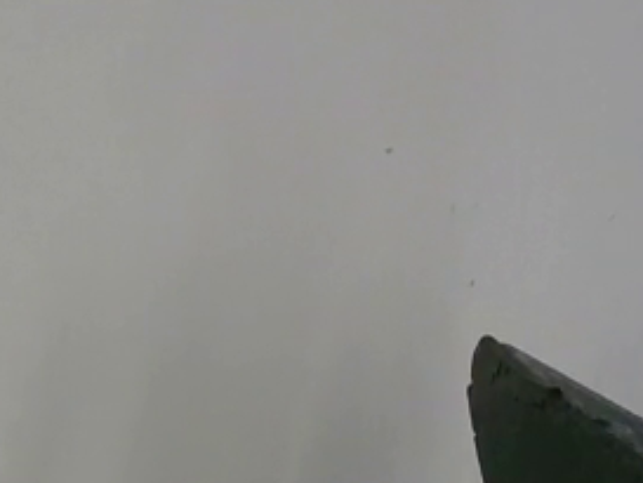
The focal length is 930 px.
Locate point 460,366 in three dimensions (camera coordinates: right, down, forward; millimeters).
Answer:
(49, 45, 342)

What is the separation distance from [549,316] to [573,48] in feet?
0.41

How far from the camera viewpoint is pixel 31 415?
34.2cm

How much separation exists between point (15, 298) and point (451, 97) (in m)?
0.20

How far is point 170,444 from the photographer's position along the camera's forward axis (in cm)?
33.4

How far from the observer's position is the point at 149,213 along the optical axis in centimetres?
38.1

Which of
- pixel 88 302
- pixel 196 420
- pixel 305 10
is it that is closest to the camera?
pixel 196 420

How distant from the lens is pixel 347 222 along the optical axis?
372 millimetres

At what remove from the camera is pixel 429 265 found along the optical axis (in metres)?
0.36

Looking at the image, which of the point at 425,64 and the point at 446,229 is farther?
the point at 425,64

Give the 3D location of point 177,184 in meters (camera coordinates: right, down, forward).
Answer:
(-0.061, -0.024, 0.386)

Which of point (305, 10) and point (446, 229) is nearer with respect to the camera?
point (446, 229)

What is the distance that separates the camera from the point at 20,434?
13.36 inches

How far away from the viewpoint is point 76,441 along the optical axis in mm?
337

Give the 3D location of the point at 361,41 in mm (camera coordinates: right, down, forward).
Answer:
(17, -89, 415)

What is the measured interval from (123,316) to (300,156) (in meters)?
0.10

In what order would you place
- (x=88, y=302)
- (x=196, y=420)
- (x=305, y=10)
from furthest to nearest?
(x=305, y=10) → (x=88, y=302) → (x=196, y=420)

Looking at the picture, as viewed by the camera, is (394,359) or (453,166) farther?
(453,166)

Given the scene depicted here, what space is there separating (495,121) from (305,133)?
79mm

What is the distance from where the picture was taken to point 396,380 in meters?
0.34

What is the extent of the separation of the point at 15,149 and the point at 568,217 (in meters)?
0.24

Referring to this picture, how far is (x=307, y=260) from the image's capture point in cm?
36.6

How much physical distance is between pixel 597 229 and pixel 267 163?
0.13m
